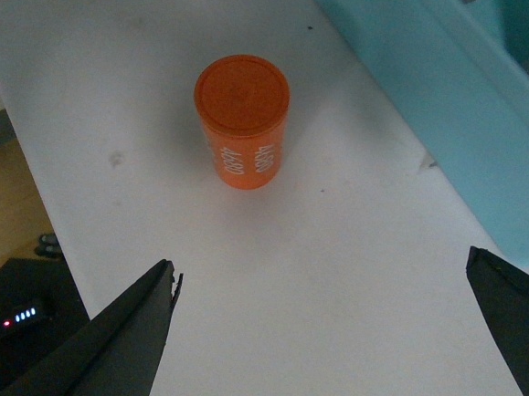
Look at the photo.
the orange cylinder at 241,94 grip opening (millimeters): 41
the blue box at 434,49 camera depth (millimeters): 193
spatial distance the orange cylinder at 241,94 to the blue box at 434,49 (millimeters): 108
